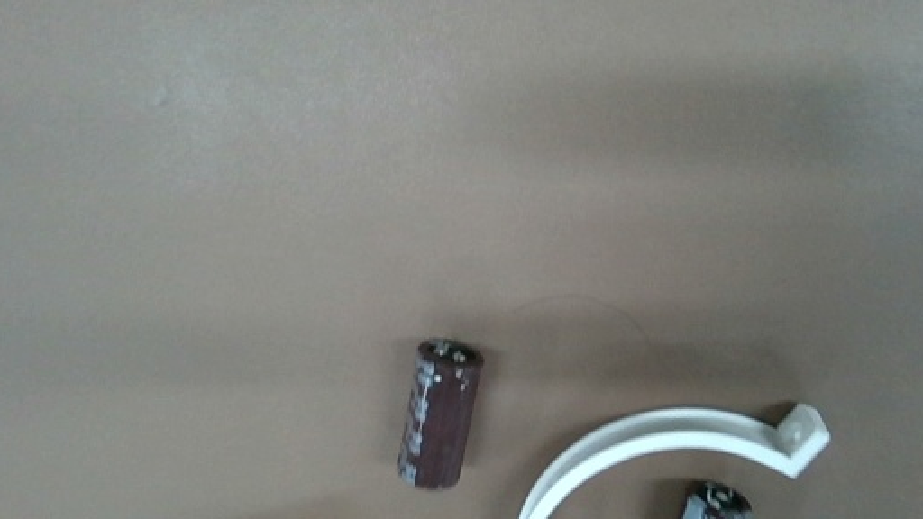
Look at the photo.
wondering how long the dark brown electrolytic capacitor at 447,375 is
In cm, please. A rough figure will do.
7 centimetres

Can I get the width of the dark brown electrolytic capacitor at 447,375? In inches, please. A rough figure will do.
1 inch

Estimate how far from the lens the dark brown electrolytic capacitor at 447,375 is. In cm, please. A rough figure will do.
30 centimetres

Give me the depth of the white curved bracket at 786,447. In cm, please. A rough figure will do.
31 centimetres

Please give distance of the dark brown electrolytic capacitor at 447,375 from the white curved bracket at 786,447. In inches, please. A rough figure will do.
6 inches

